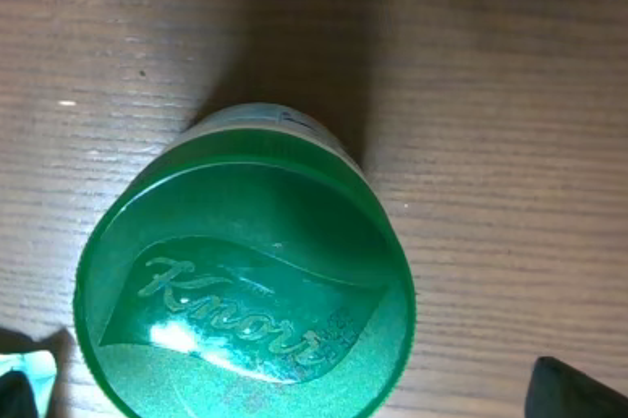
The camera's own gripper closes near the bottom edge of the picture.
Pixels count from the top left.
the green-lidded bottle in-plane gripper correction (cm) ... left 0, up 2
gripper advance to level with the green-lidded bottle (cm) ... 1
